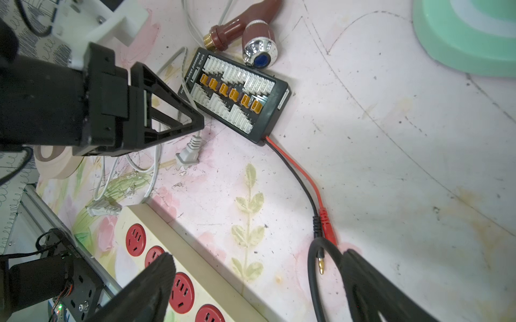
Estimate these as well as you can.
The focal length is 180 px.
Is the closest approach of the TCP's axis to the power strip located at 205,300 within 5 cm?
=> No.
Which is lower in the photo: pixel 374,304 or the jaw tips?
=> Pixel 374,304.
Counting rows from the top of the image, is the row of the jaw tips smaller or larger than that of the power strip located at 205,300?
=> Smaller.
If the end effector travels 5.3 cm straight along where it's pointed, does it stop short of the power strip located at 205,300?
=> No.
